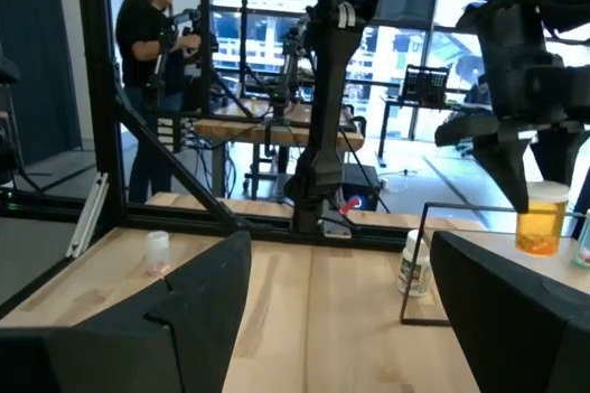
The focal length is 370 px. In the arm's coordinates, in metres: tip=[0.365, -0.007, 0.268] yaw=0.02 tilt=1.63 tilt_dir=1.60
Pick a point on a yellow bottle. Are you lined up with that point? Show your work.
Yellow bottle: pixel (541, 224)
Spot straight below the gripper: below the picture
Gap right in the picture ≈ 0.211 m
Gap up in the picture ≈ 0.221 m
Picture right, in the arm's axes = (cos(yaw), sin(yaw)) = (cos(0.02), sin(0.02)) = (1.000, 0.020)
Picture up, in the arm's axes = (-sin(yaw), cos(yaw)) = (-0.020, 1.000)
Move = gap right × picture right + gap up × picture up = 0.211 × (1.000, 0.020) + 0.221 × (-0.020, 1.000) = (0.207, 0.225) m
Target = tip + move = (0.365, -0.007) + (0.207, 0.225) = (0.572, 0.218) m
Distance to move = √(0.207² + 0.225²) = 0.306 m
Lined up (within 0.02 m)? 0.306 ≥ 0.02, so no
